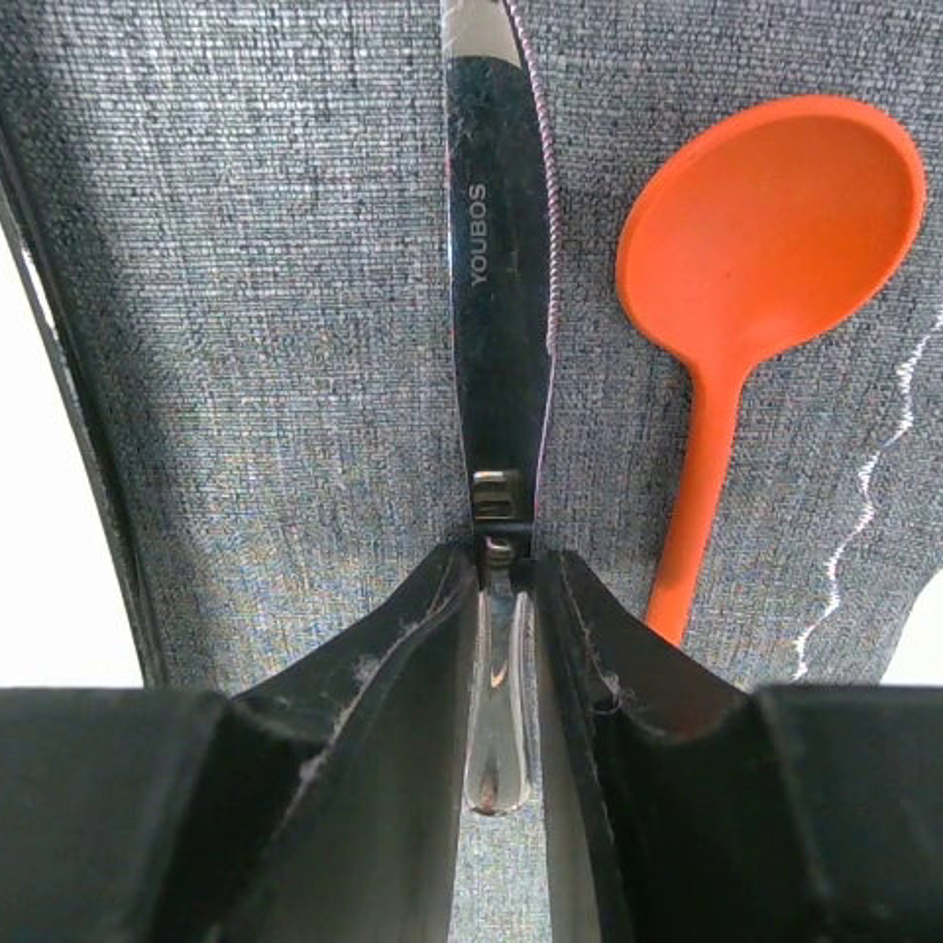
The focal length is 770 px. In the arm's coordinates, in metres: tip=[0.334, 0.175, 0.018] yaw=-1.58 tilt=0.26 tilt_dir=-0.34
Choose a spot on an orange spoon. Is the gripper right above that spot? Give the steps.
Orange spoon: pixel (778, 221)
Where the gripper would land: (504, 562)
Error right in the picture ≈ 0.036 m
Error up in the picture ≈ 0.068 m
Picture right, in the arm's axes = (cos(yaw), sin(yaw)) = (cos(-1.58), sin(-1.58)) = (-0.009, -1.000)
Picture up, in the arm's axes = (-sin(yaw), cos(yaw)) = (1.000, -0.009)
Move = error right · picture right + error up · picture up = 0.036 · (-0.009, -1.000) + 0.068 · (1.000, -0.009) = (0.068, -0.037) m
Target = tip + move = (0.334, 0.175) + (0.068, -0.037) = (0.402, 0.138) m
Length of the move = √(0.068² + (-0.037)²) = 0.077 m
Lined up (within 0.02 m)? 0.077 ≥ 0.02, so no
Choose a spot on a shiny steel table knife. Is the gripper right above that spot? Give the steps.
Shiny steel table knife: pixel (498, 146)
Where the gripper would land: (504, 562)
Error right in the picture ≈ -0.001 m
Error up in the picture ≈ 0.077 m
Picture right, in the arm's axes = (cos(yaw), sin(yaw)) = (cos(-1.58), sin(-1.58)) = (-0.009, -1.000)
Picture up, in the arm's axes = (-sin(yaw), cos(yaw)) = (1.000, -0.009)
Move = error right · picture right + error up · picture up = -0.001 · (-0.009, -1.000) + 0.077 · (1.000, -0.009) = (0.077, 0.000) m
Target = tip + move = (0.334, 0.175) + (0.077, 0.000) = (0.411, 0.175) m
Length of the move = √(0.077² + 0.000²) = 0.077 m
Lined up (within 0.02 m)? 0.077 ≥ 0.02, so no
